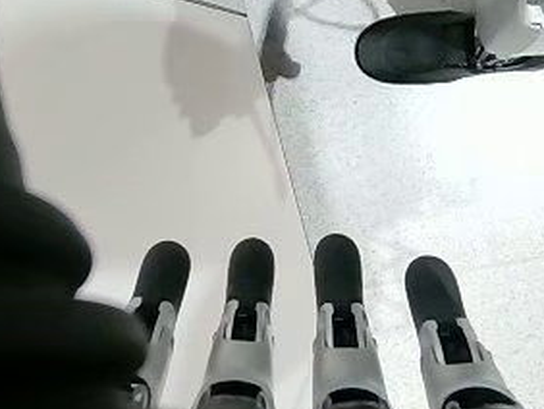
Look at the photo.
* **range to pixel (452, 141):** 57.2 centimetres
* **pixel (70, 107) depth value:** 20.9 centimetres
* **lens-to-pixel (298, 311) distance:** 48.6 centimetres
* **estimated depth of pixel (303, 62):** 56.6 centimetres
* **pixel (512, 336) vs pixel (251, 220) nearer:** pixel (251, 220)
